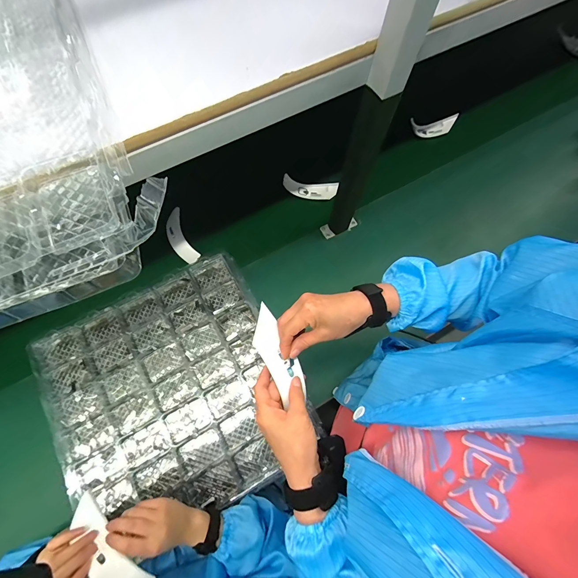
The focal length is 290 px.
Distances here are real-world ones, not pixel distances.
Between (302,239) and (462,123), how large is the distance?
2.628 ft

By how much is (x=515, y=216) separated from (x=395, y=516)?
3.518ft

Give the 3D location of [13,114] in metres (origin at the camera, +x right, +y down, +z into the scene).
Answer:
(-0.299, -0.189, 0.314)

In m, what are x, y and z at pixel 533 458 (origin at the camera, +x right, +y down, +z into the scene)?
(0.166, 0.115, 0.196)

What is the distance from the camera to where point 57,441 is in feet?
1.994

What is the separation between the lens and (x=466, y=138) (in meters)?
1.131

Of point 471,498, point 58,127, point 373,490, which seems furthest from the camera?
point 58,127

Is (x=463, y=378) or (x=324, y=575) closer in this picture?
(x=463, y=378)

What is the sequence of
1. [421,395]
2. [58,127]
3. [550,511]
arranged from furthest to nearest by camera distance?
[58,127] → [421,395] → [550,511]

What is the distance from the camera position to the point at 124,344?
67.9cm

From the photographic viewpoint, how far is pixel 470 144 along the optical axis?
1.157 meters

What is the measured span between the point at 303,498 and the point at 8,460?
0.726 m

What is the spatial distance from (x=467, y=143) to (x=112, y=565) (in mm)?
1566

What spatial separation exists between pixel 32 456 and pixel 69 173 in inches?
27.99

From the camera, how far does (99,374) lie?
25.87 inches

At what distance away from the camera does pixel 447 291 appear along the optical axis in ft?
1.264

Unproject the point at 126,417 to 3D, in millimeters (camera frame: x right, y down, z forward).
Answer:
(-355, 282, 634)

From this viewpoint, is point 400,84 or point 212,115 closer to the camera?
point 212,115

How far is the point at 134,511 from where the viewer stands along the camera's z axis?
43.5cm

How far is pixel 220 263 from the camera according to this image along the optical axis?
0.746 metres

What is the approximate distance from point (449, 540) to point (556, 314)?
177 mm

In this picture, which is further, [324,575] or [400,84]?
[400,84]

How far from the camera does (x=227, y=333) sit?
0.693 metres
